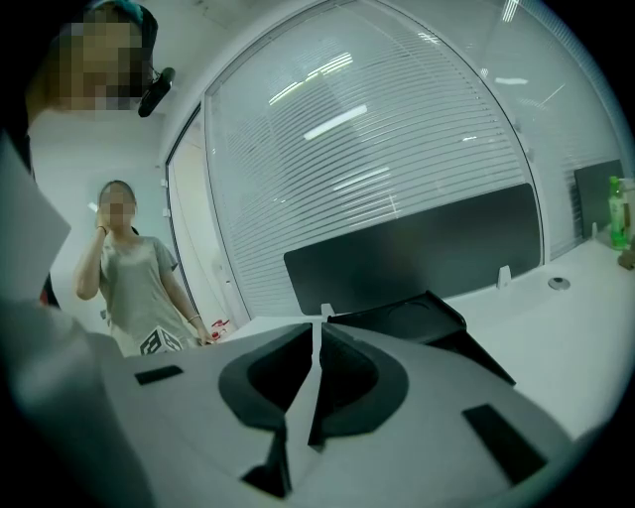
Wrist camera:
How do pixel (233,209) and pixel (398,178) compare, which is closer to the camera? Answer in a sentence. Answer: Pixel (398,178) sits closer.
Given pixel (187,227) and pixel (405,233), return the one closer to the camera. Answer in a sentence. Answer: It's pixel (405,233).
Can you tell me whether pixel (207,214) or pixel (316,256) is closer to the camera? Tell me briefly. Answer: Pixel (316,256), it seems.
